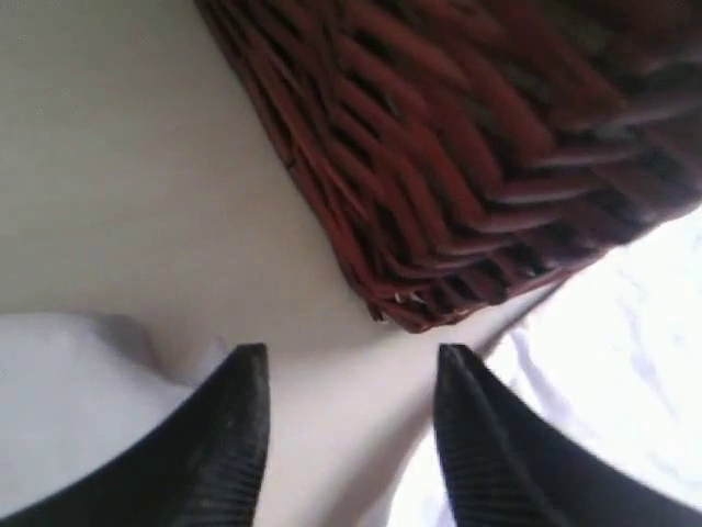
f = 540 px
The distance from the camera to pixel (x=557, y=234) is 4 inches.
The distance from the camera to pixel (x=46, y=495) is 6 inches.
The distance from the camera to pixel (x=657, y=102) is 3 inches.
